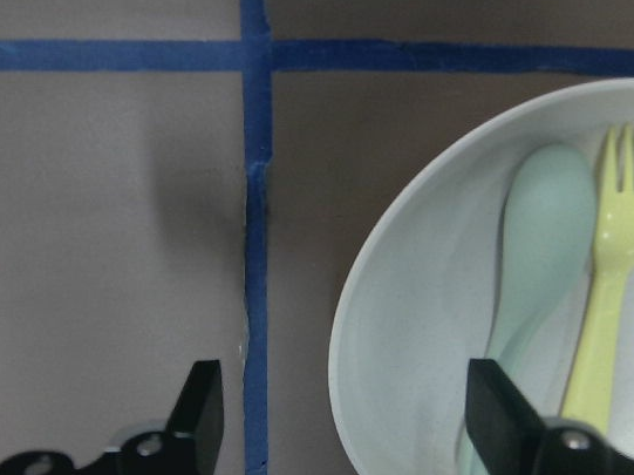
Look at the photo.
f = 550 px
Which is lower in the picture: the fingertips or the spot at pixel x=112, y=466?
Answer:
The spot at pixel x=112, y=466 is lower in the picture.
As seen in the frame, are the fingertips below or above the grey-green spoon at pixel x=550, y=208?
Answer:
In the frame, the fingertips are below the grey-green spoon at pixel x=550, y=208.
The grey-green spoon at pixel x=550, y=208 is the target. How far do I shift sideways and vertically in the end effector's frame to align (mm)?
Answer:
It's 75 mm to the right and 45 mm up in the gripper's frame.
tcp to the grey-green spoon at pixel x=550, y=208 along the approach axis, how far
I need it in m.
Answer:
The grey-green spoon at pixel x=550, y=208: 0.049 m.
